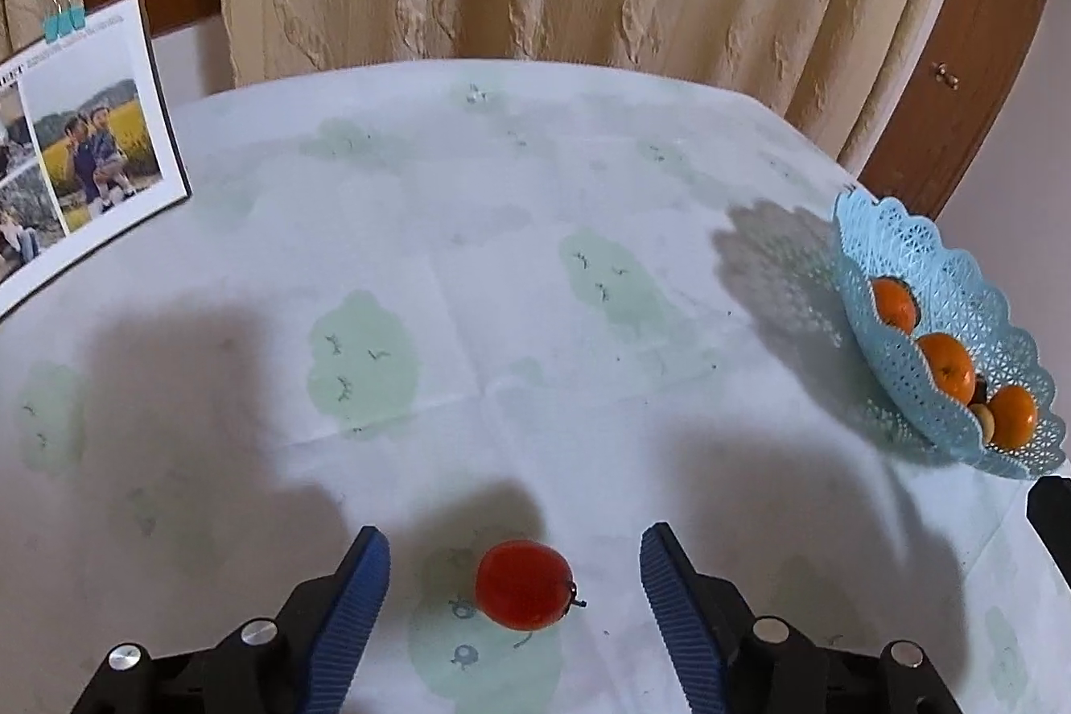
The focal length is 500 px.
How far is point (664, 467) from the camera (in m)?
0.175
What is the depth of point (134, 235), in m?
0.211
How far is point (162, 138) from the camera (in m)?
0.200
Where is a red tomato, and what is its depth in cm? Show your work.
Location: (521, 583)
Edge pixels: (475, 605), (569, 566)
Size in pixels = √((569 - 475)² + (605 - 566)²) = 102 px
True size ≈ 2.8 cm
Depth = focal length · true size / size in pixels = 500 · 2.8 / 102 = 13.7 cm
